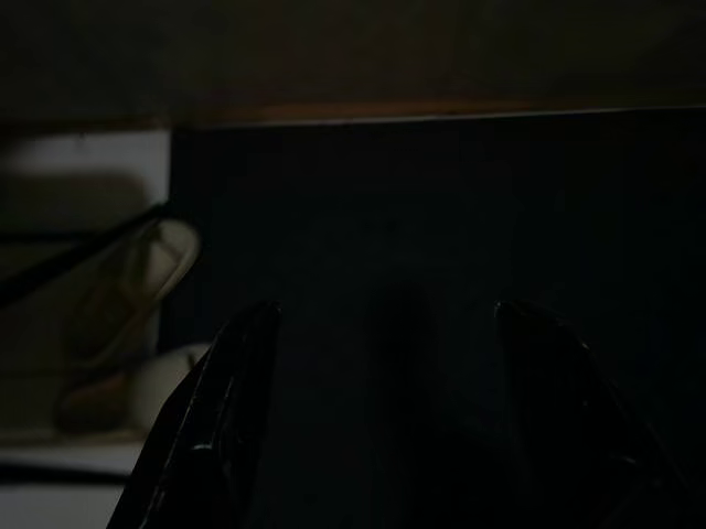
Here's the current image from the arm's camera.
I need to know: is pixel 194,388 nearer the camera than pixel 345,114 is?
[A] No
[B] Yes
-> [B] Yes
Given pixel 185,175 and pixel 177,432, return the one farther from the camera.
[A] pixel 177,432
[B] pixel 185,175
-> [B] pixel 185,175
Depth-wise, which is further back, pixel 81,298 or pixel 503,305?
[A] pixel 81,298
[B] pixel 503,305
-> [A] pixel 81,298
Give the depth of pixel 457,54 relative to the camera.
[A] 1.417m
[B] 0.672m
-> [B] 0.672m
Calculate the distance from pixel 503,305 to pixel 345,114.
[A] 1.238m
[B] 0.738m
-> [B] 0.738m
How far off is pixel 194,388 from pixel 177,432?
-> 0.008m
Pixel 457,54 from pixel 185,175, distance?
[A] 0.921m
[B] 1.791m
[C] 0.474m
-> [C] 0.474m
